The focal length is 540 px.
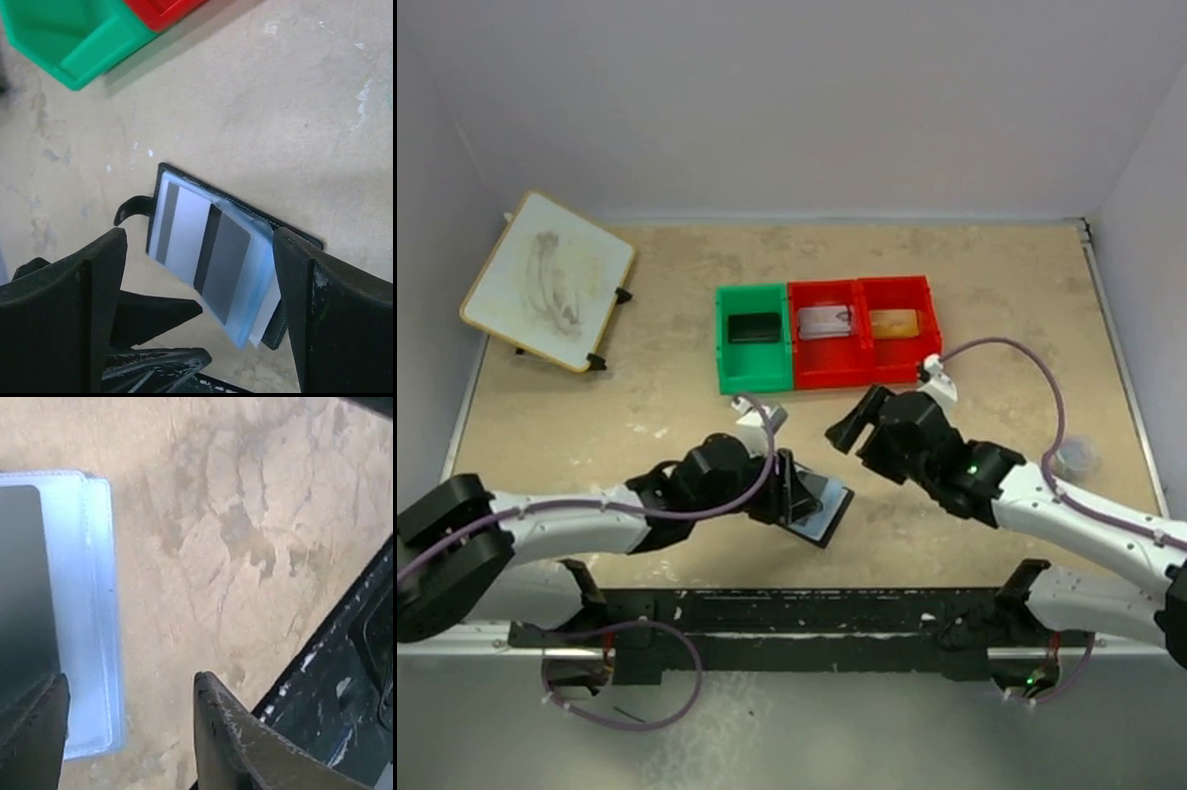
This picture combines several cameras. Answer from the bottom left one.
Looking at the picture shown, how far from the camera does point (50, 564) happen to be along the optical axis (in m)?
0.176

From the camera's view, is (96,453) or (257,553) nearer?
(96,453)

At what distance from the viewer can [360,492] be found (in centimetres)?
37.0

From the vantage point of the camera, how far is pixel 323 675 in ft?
1.087

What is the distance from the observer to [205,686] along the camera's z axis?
13.0cm

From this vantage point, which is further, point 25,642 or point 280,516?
point 280,516

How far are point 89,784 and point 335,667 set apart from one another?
18.3 centimetres

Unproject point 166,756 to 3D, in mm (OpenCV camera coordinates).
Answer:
(-14, 74, 245)

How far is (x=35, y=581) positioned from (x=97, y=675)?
1.55 inches

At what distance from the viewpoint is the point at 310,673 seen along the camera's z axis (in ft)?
1.055

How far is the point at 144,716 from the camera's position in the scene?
0.237 meters

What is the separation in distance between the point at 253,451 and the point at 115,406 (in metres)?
0.092

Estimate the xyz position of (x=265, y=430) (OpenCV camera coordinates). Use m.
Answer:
(0.037, -0.089, 0.298)

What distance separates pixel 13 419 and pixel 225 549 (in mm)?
122

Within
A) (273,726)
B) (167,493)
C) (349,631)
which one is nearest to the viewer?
(167,493)

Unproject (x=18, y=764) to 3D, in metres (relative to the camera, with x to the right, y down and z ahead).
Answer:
(-0.030, 0.029, 0.089)

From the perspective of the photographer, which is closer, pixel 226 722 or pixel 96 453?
pixel 226 722

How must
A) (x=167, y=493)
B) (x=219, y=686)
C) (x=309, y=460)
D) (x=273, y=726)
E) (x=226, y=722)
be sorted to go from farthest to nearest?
(x=309, y=460) → (x=273, y=726) → (x=167, y=493) → (x=219, y=686) → (x=226, y=722)

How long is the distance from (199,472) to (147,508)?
0.130 feet

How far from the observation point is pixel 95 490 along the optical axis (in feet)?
0.606

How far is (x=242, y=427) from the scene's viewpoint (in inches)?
11.21

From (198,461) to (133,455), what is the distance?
40 millimetres

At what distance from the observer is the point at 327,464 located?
0.341 meters
